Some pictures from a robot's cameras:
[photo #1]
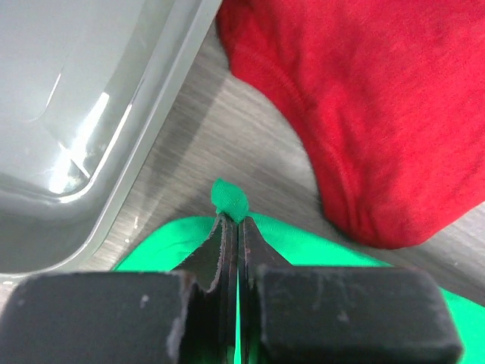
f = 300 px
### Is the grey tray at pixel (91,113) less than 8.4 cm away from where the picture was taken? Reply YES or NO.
NO.

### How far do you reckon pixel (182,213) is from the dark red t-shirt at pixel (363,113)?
14.9 cm.

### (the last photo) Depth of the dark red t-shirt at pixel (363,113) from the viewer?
18.1 cm.

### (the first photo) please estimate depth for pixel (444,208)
21.4 cm.

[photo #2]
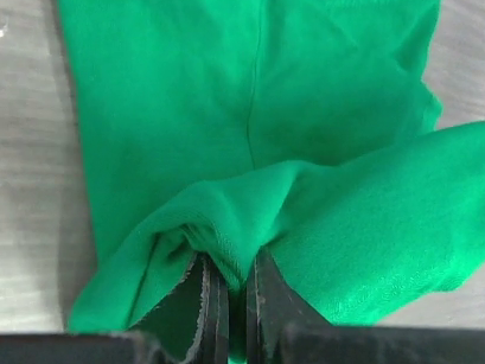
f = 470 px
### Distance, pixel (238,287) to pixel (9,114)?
12.2 cm.

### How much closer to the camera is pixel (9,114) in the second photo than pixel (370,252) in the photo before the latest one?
8.6 cm.

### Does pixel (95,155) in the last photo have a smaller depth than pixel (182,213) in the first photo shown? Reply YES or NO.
YES.

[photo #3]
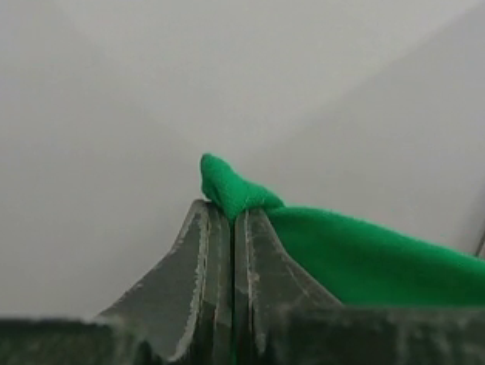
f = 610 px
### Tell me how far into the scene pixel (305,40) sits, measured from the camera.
81.2 cm.

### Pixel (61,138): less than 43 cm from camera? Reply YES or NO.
NO.

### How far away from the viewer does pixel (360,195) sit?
97.9 cm.

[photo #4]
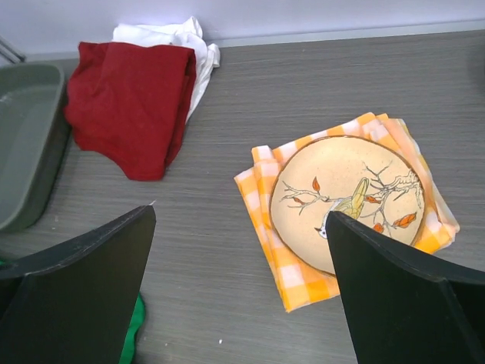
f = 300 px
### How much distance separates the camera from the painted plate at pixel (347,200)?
41.4 cm.

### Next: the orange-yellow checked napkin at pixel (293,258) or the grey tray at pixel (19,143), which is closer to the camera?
The orange-yellow checked napkin.

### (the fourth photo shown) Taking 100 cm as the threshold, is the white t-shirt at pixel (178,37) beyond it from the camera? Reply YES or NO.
NO.

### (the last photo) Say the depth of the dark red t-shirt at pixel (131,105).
50.6 cm.

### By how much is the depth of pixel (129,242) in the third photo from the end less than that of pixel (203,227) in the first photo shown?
5.6 cm.

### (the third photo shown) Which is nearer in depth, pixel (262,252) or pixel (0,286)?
Pixel (262,252).

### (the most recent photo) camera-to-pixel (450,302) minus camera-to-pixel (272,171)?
-37.9 cm.

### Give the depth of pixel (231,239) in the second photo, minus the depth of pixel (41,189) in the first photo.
-9.1 cm.

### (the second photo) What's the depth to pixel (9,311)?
19.0 cm.

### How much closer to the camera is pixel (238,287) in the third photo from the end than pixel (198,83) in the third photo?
67.1 cm.

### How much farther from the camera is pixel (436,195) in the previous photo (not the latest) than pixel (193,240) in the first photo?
82.9 cm.

